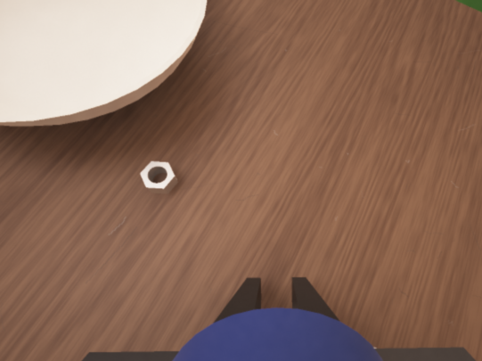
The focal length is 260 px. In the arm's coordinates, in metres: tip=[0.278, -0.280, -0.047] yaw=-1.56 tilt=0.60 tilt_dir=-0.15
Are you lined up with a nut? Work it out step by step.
Nut: at (157, 170)
Going straight down, the gripper lands at: (273, 288)
Offset right in the picture: about -0.068 m
Offset up in the picture: about 0.066 m
Picture right, in the arm's axes = (cos(yaw), sin(yaw)) = (cos(-1.56), sin(-1.56)) = (0.011, -1.000)
Picture up, in the arm's axes = (-sin(yaw), cos(yaw)) = (1.000, 0.011)
Move = offset right * picture right + offset up * picture up = -0.068 * (0.011, -1.000) + 0.066 * (1.000, 0.011) = (0.065, 0.069) m
Target = tip + move = (0.278, -0.280) + (0.065, 0.069) = (0.343, -0.211) m
Distance to move = sqrt(0.065^2 + 0.069^2) = 0.095 m
Lined up (within 0.02 m)? 0.095 >= 0.02, so no
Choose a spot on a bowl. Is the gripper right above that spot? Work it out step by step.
Bowl: at (84, 55)
Going straight down, the gripper lands at: (273, 288)
Offset right in the picture: about -0.124 m
Offset up in the picture: about 0.147 m
Picture right, in the arm's axes = (cos(yaw), sin(yaw)) = (cos(-1.56), sin(-1.56)) = (0.011, -1.000)
Picture up, in the arm's axes = (-sin(yaw), cos(yaw)) = (1.000, 0.011)
Move = offset right * picture right + offset up * picture up = -0.124 * (0.011, -1.000) + 0.147 * (1.000, 0.011) = (0.146, 0.126) m
Target = tip + move = (0.278, -0.280) + (0.146, 0.126) = (0.424, -0.154) m
Distance to move = sqrt(0.146^2 + 0.126^2) = 0.193 m
Lined up (within 0.02 m)? 0.193 >= 0.02, so no
